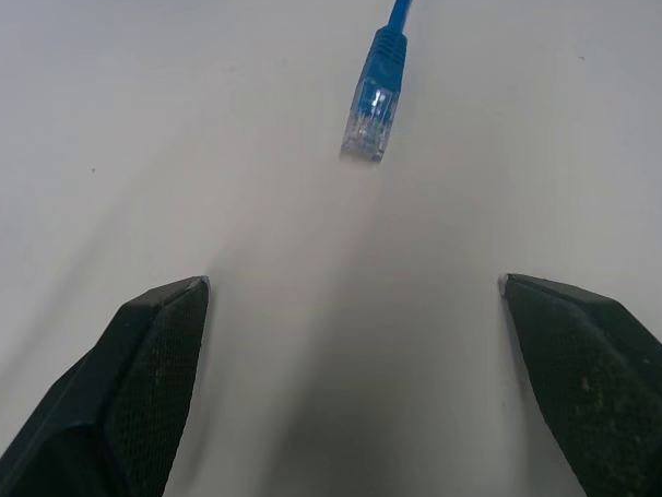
depth reading for the plug located at (376, 102) ... 0.110 metres
lens-to-point (331, 356) distance ... 0.096 metres
point-to-point distance point (411, 410)–point (248, 294) ... 0.045 metres
line length point (437, 422) to point (331, 356) ... 0.026 metres
camera depth of point (437, 422) ... 0.090 metres
